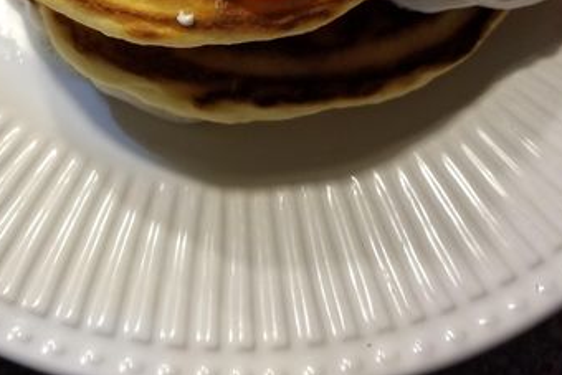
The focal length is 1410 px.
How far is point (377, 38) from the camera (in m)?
0.309
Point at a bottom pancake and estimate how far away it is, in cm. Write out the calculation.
Location: (276, 66)
Edge pixels: (68, 63), (491, 30)
Size in pixels = √((491 − 68)² + (63 − 30)²) = 424 px
True size ≈ 9.2 cm
Depth = focal length × true size / size in pixels = 1410 × 9.2 / 424 = 30.6 cm
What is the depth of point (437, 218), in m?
0.293
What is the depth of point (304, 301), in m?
0.283
